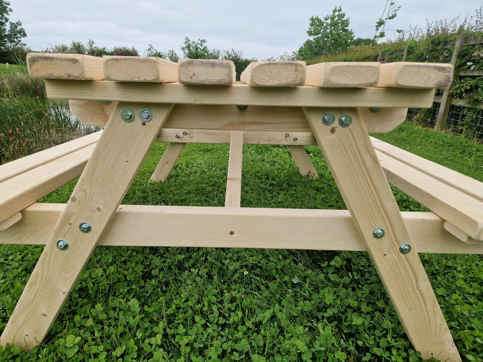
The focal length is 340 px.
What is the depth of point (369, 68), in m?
0.836
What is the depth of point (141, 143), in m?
0.968
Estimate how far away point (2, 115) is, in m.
2.930
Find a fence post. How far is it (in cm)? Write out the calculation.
Pixel: (446, 90)
Edge pixels: (439, 130), (461, 33)
Size in the image = √((461 − 439)² + (130 − 33)²) = 99 px
True size ≈ 125.6 cm
Depth = focal length × true size ÷ size in the image = 340 × 125.6 ÷ 99 = 431.4 cm
